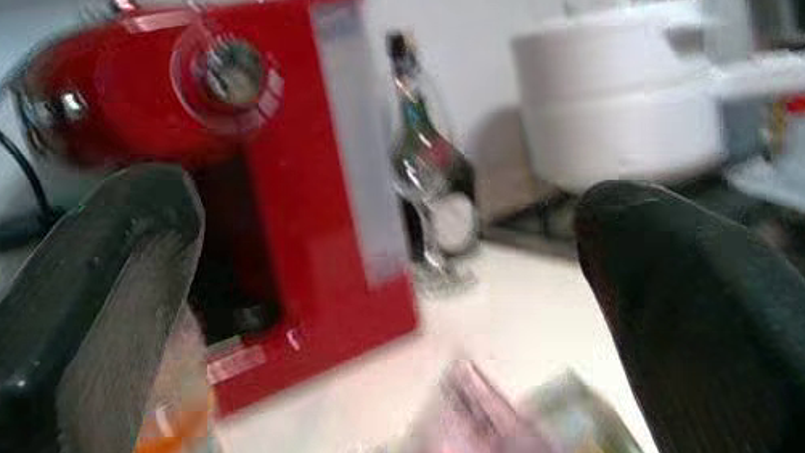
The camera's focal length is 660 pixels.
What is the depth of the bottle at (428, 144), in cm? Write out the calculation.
Real size ~ 22.1 cm
Edge pixels: (409, 39), (450, 256)
Size in pixels = sqrt((450 - 409)**2 + (256 - 39)**2) = 221 px
Distance = focal length * real size / size in pixels = 660 * 22.1 / 221 = 66.0 cm
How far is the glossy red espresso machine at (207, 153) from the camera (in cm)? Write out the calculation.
Real size ~ 26.9 cm
Edge pixels: (181, 6), (252, 400)
Size in pixels = sqrt((252 - 181)**2 + (400 - 6)**2) = 400 px
Distance = focal length * real size / size in pixels = 660 * 26.9 / 400 = 44.4 cm
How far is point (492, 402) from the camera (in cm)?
22.5
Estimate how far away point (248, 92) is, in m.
0.44
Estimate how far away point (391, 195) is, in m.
0.50
